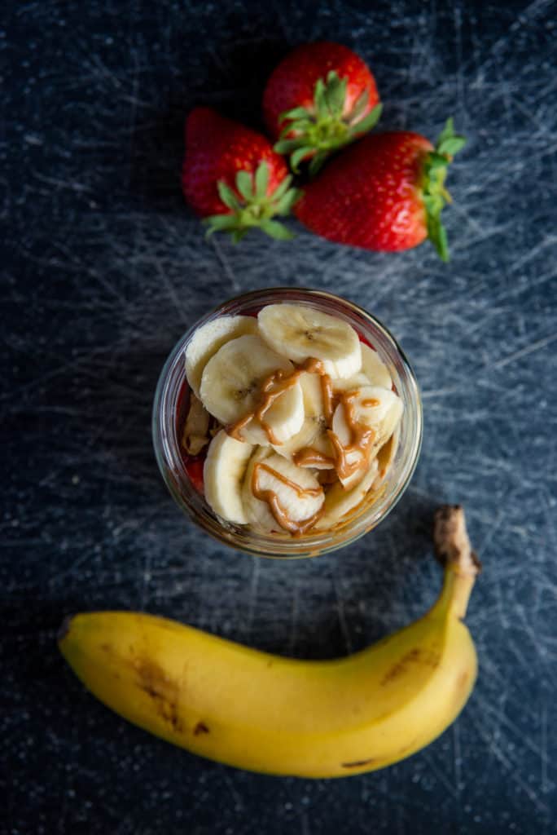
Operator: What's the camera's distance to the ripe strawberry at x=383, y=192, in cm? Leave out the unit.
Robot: 36.4
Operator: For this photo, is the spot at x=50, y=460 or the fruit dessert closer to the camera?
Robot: fruit dessert
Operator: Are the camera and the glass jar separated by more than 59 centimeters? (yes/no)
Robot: no
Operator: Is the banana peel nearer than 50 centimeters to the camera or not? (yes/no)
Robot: yes
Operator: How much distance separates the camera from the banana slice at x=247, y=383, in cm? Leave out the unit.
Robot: 32.5
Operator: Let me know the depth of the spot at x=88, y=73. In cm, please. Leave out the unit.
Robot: 39.5
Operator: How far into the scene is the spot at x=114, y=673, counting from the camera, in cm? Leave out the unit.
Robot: 37.3
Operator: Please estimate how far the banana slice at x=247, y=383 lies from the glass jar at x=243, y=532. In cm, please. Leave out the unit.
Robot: 5.0
